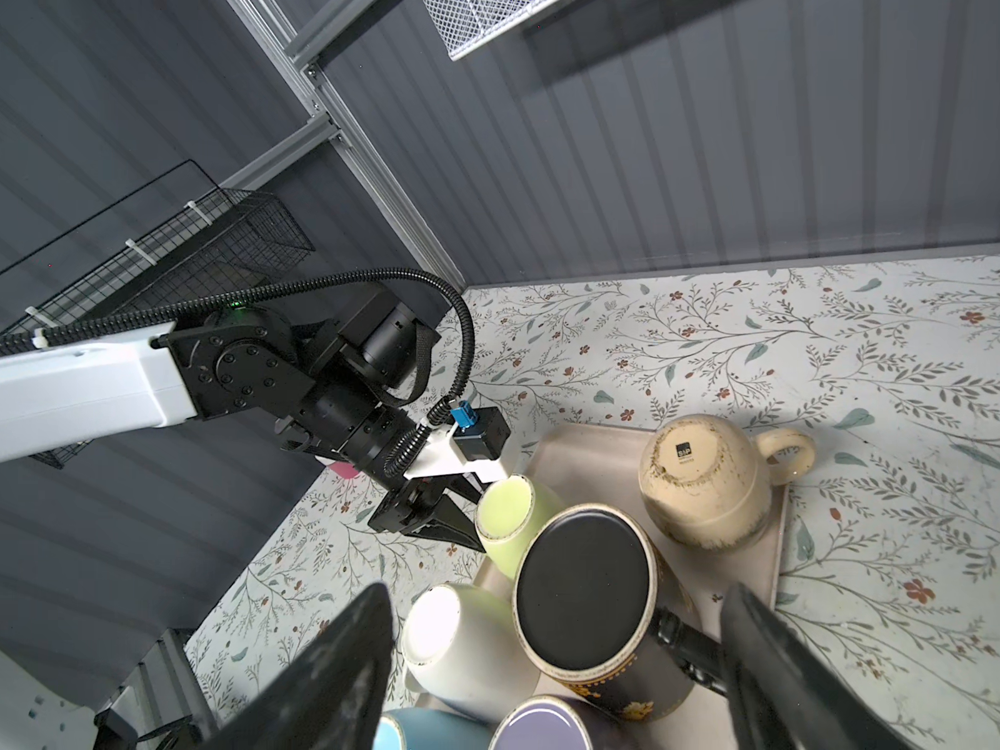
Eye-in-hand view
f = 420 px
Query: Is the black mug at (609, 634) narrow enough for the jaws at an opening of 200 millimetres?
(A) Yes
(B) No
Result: (A)
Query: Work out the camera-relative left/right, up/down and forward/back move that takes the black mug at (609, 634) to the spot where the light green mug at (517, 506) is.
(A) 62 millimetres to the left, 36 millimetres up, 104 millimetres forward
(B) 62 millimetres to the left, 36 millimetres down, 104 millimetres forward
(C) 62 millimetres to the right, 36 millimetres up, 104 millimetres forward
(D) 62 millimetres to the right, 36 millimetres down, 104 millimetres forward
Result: (A)
